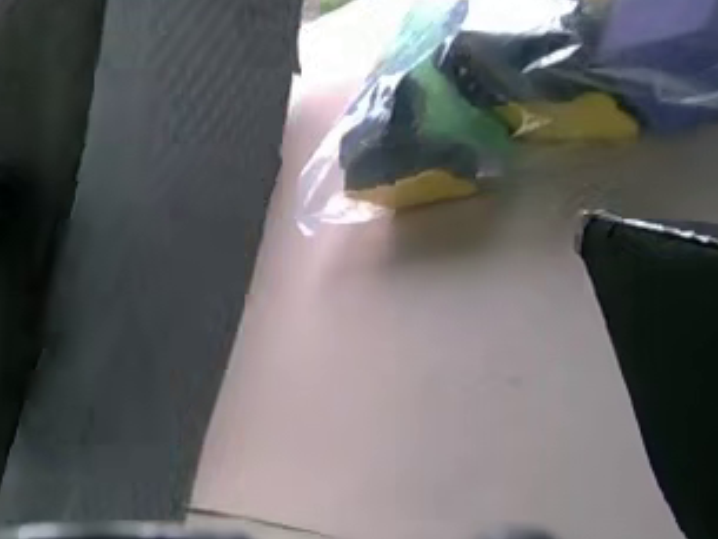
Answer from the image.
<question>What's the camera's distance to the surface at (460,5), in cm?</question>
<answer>Roughly 45.9 cm</answer>
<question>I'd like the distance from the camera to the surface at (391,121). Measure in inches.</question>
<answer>Roughly 18.5 in</answer>
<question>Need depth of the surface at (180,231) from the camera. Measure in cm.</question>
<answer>Roughly 9.4 cm</answer>
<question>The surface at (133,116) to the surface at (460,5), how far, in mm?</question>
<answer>Roughly 392 mm</answer>
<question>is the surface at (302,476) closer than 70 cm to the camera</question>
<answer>Yes</answer>
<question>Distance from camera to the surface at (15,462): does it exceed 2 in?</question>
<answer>Yes</answer>
